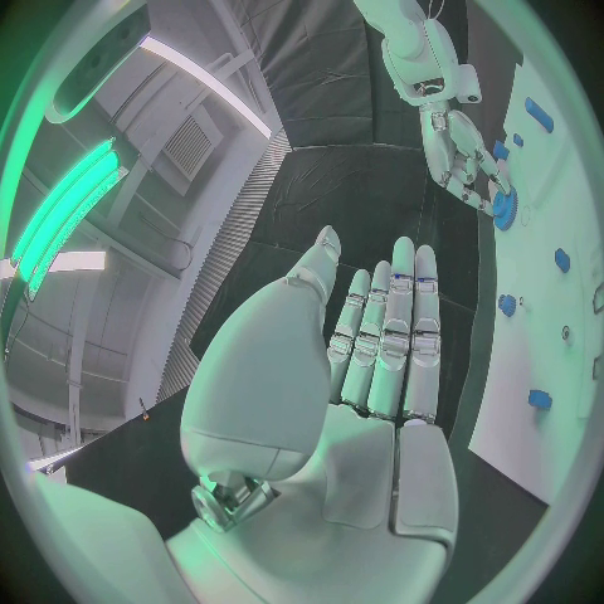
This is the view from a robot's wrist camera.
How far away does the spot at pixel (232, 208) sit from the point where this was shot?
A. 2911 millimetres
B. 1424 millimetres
B
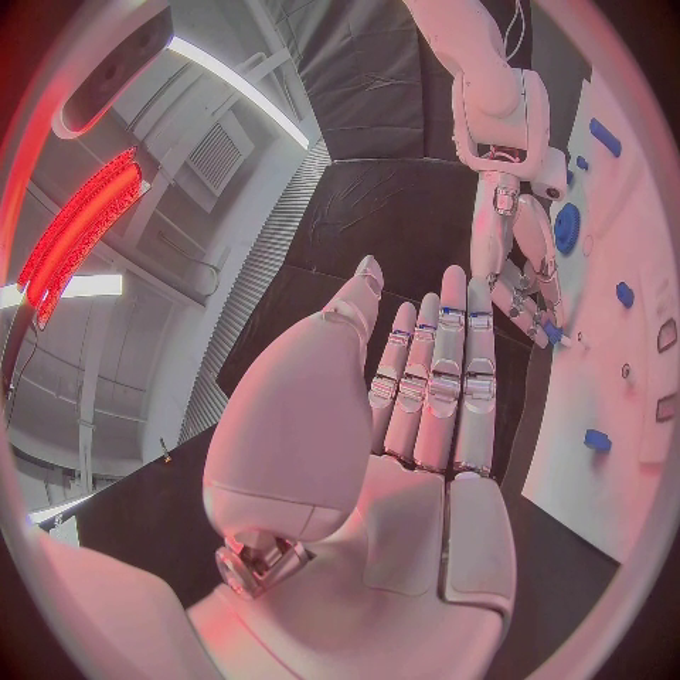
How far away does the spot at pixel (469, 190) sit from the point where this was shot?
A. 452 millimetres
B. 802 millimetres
B
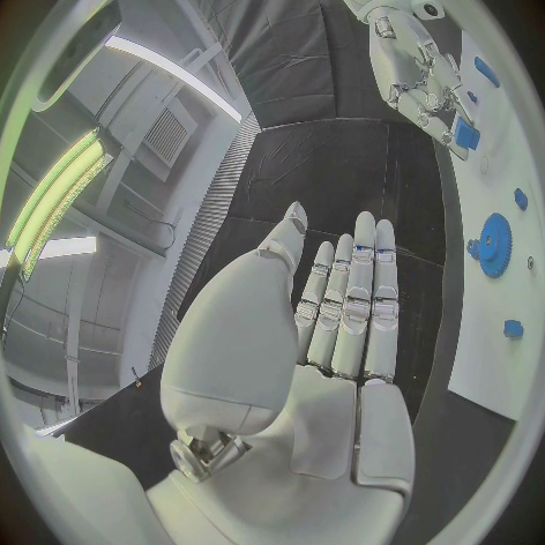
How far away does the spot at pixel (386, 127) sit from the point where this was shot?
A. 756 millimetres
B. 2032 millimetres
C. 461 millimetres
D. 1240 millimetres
A
